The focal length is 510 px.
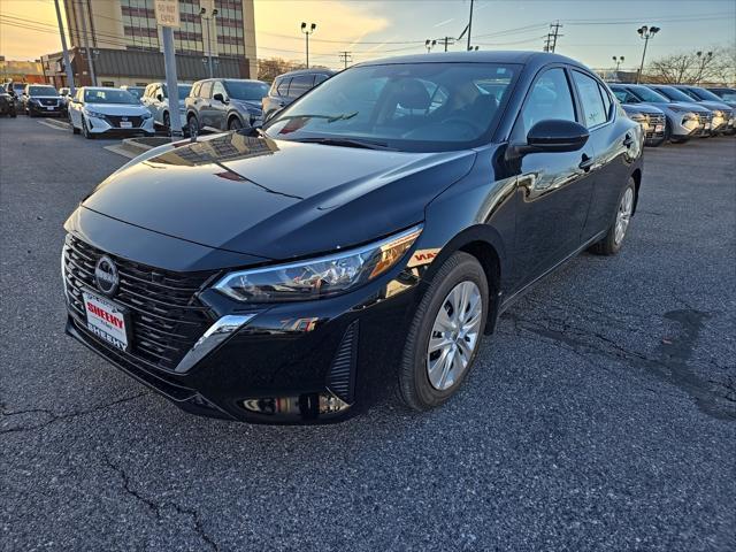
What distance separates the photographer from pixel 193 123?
47.4ft

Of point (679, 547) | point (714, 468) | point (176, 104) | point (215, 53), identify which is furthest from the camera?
point (215, 53)

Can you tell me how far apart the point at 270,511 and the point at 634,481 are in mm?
1436

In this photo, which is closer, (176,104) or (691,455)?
(691,455)

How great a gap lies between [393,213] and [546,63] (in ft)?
6.24

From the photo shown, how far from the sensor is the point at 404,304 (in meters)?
1.98

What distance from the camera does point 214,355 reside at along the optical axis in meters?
1.79

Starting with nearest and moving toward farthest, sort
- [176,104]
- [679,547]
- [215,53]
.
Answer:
[679,547] → [176,104] → [215,53]

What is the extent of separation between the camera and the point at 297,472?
6.72 feet

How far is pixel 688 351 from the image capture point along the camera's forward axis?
122 inches

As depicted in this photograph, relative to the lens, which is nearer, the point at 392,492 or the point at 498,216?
the point at 392,492

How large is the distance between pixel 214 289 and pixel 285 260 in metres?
0.26

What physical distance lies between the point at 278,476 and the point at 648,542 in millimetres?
1355

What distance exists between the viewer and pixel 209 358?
5.90ft

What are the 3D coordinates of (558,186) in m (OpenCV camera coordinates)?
(1.14, -0.53, 3.04)

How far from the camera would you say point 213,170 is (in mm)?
2410

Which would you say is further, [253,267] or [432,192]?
[432,192]

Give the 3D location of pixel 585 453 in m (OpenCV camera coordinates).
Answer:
(0.94, 0.77, 2.19)

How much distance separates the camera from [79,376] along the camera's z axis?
2637mm

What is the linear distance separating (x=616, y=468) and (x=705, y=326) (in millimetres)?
1896

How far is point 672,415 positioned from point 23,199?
7588mm

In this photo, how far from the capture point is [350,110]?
326 centimetres

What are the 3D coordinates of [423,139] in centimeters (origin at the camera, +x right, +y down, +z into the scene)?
(30, -73, 273)
